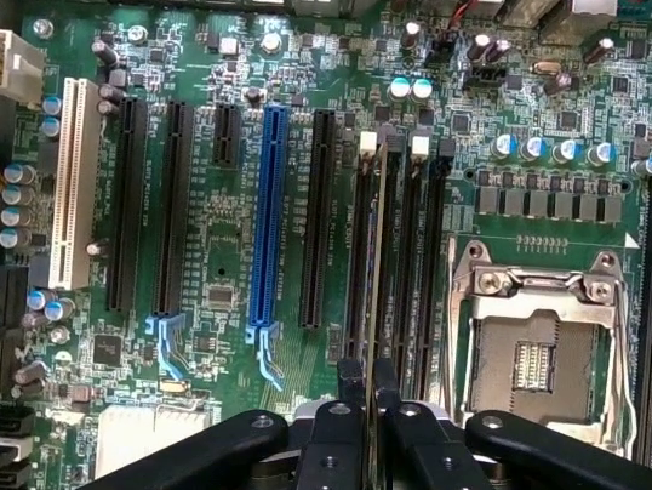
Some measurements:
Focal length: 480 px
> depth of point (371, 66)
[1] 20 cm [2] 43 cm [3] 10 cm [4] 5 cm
[1]
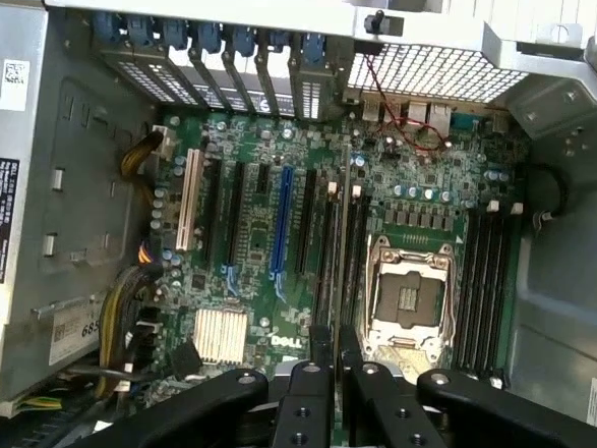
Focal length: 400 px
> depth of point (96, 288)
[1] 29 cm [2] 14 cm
[1]
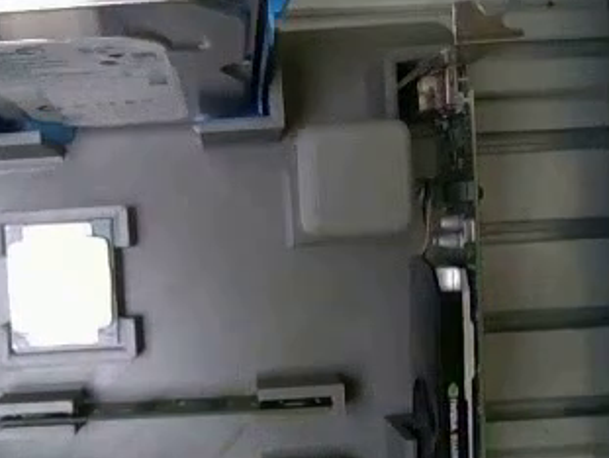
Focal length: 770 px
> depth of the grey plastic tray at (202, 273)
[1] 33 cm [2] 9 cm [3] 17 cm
[1]
